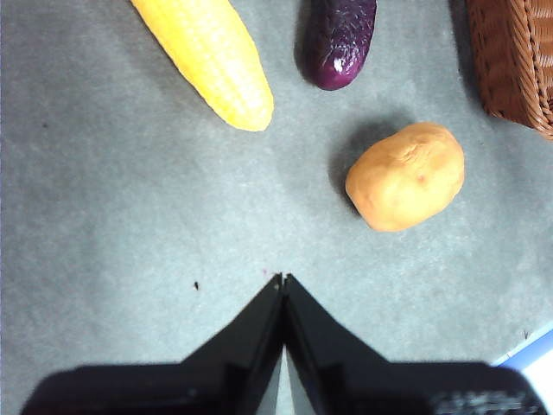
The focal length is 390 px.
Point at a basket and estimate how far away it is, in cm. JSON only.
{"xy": [511, 30], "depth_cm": 29.8}
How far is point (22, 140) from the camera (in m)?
0.188
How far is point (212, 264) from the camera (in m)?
0.230
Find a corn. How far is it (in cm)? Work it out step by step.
Pixel: (202, 34)
Opposite edges: (183, 75), (246, 29)
Apparent span = sqrt((246 - 183)**2 + (75 - 29)**2) = 78 px
Real span ~ 4.2 cm
Distance from the camera = focal length * real span / apparent span = 390 * 4.2 / 78 = 21.0 cm
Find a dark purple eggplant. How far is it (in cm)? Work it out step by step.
Pixel: (340, 25)
Opposite edges: (304, 38), (369, 47)
Apparent span = sqrt((369 - 304)**2 + (47 - 38)**2) = 66 px
Real span ~ 4.2 cm
Distance from the camera = focal length * real span / apparent span = 390 * 4.2 / 66 = 24.8 cm
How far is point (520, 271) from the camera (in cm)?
37.0
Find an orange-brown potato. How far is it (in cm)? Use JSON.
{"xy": [403, 181], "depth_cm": 23.3}
